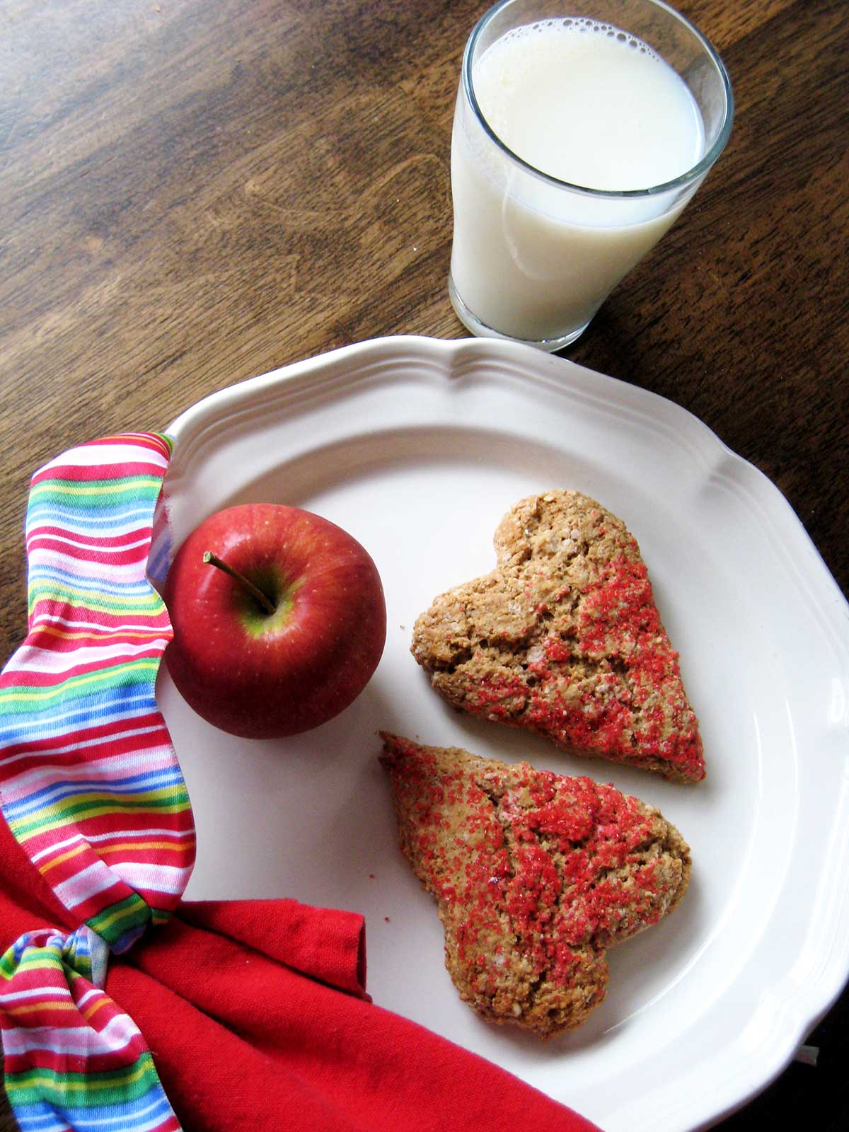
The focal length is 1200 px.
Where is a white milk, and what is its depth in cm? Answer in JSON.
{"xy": [574, 141], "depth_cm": 35.8}
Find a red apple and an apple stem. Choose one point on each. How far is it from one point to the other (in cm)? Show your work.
Red apple: pixel (279, 631), depth ≈ 34.3 cm
Apple stem: pixel (241, 581), depth ≈ 33.7 cm
Gap in the image plane ≈ 1.7 cm
Depth gap = 34.3 - 33.7 = 0.6 cm
Distance = sqrt(gap in the image plane^2 + depth gap^2) = sqrt(1.7^2 + 0.6^2) = 1.8 cm
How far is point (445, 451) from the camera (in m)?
0.41
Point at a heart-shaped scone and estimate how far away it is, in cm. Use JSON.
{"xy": [530, 877], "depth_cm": 36.0}
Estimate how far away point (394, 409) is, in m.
0.40
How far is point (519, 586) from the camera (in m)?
0.38
